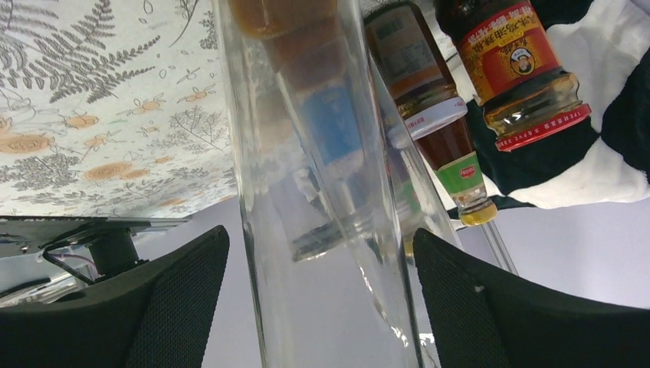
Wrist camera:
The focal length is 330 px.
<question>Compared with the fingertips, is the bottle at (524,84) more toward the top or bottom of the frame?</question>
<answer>Top.</answer>
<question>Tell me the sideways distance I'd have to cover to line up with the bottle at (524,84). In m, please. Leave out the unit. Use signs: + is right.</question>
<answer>+0.145</answer>
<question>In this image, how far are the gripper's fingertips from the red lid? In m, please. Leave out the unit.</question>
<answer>0.197</answer>
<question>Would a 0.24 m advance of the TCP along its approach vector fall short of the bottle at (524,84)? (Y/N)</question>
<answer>N.</answer>
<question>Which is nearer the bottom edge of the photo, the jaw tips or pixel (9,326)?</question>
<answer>Pixel (9,326).</answer>
